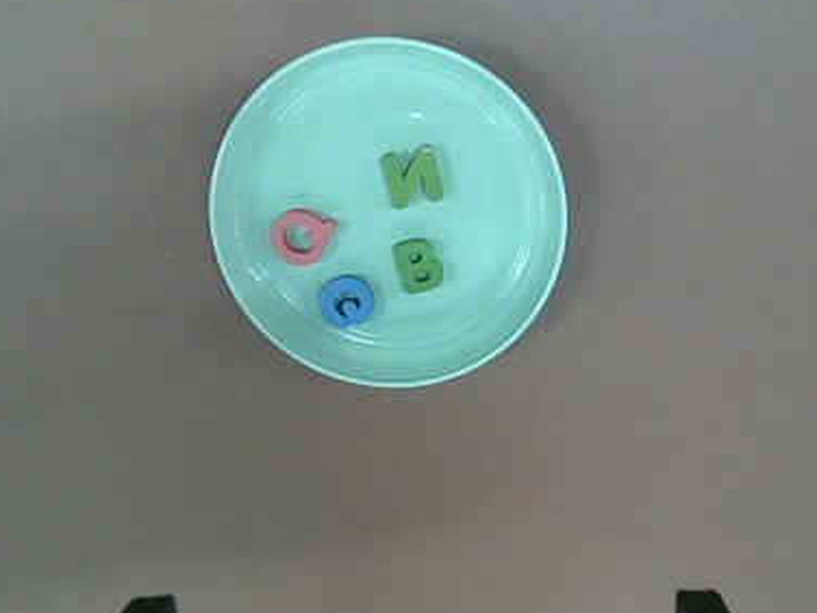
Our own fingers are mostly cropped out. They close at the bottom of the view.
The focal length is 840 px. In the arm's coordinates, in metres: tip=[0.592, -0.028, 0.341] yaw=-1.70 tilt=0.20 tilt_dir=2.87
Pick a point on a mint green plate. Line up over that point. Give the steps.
Mint green plate: pixel (481, 220)
Going straight down, the gripper lands at: (475, 223)
Offset right in the image ≈ 0.003 m
Offset up in the image ≈ 0.001 m
Image right, in the arm's axes = (cos(yaw), sin(yaw)) = (cos(-1.70), sin(-1.70)) = (-0.129, -0.992)
Image up, in the arm's axes = (-sin(yaw), cos(yaw)) = (0.992, -0.129)
Move = offset right · image right + offset up · image up = 0.003 · (-0.129, -0.992) + 0.001 · (0.992, -0.129) = (0.001, -0.003) m
New position = tip + move = (0.592, -0.028) + (0.001, -0.003) = (0.593, -0.031) m
Distance to move = √(0.001² + (-0.003)²) = 0.003 m
Lined up before the move (within 0.02 m)? 0.003 < 0.02, so yes
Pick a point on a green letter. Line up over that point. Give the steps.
Green letter: pixel (422, 172)
Going straight down, the gripper lands at: (475, 223)
Offset right in the image ≈ -0.030 m
Offset up in the image ≈ 0.029 m
Image right, in the arm's axes = (cos(yaw), sin(yaw)) = (cos(-1.70), sin(-1.70)) = (-0.129, -0.992)
Image up, in the arm's axes = (-sin(yaw), cos(yaw)) = (0.992, -0.129)
Move = offset right · image right + offset up · image up = -0.030 · (-0.129, -0.992) + 0.029 · (0.992, -0.129) = (0.033, 0.026) m
New position = tip + move = (0.592, -0.028) + (0.033, 0.026) = (0.625, -0.002) m
Distance to move = √(0.033² + 0.026²) = 0.042 m
Lined up before the move (within 0.02 m)? 0.042 ≥ 0.02, so no
